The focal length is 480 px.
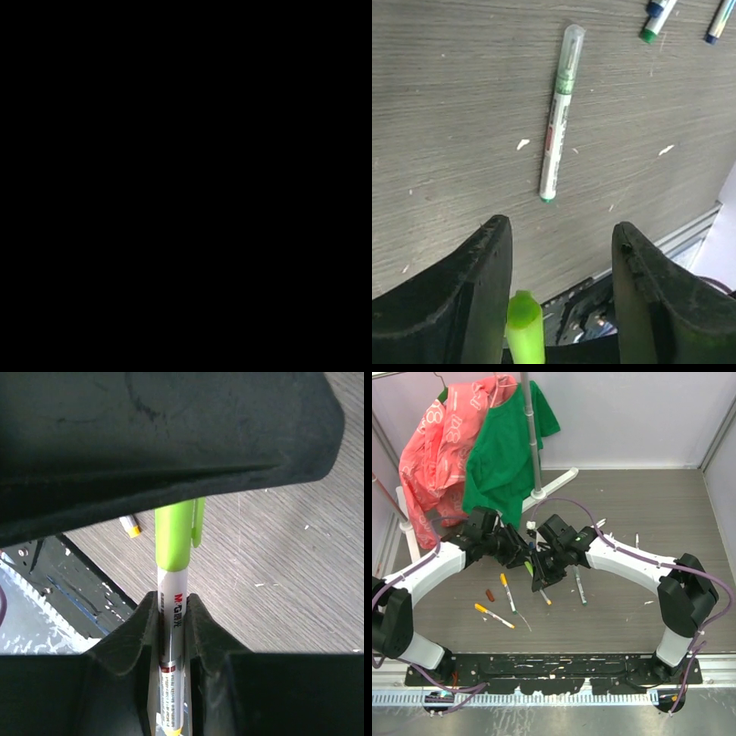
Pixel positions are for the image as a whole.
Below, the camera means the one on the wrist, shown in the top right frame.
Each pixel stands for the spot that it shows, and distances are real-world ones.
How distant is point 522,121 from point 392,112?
0.309ft

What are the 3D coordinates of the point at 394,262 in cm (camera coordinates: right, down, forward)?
(-9.3, 4.7, 28.5)

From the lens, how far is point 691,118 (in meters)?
0.508

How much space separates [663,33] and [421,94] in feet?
0.715

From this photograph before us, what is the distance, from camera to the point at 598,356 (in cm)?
18.3

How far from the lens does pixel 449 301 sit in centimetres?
8.1

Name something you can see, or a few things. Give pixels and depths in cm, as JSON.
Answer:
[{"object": "green-tipped pen", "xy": [559, 107], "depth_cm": 30.8}, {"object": "lime cap", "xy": [524, 323], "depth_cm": 14.3}]

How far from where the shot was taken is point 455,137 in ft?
0.876

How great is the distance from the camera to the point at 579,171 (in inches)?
15.28

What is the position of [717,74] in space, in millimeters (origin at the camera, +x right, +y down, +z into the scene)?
(175, -114, 500)

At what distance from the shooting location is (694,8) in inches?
15.29

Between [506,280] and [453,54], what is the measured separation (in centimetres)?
14.6

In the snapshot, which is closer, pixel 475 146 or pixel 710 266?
pixel 475 146

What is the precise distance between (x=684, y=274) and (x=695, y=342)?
4.9cm

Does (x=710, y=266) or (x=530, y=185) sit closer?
(x=530, y=185)

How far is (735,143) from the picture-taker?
68.7 cm

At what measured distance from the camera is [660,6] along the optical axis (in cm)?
33.1

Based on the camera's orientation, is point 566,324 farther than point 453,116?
Yes
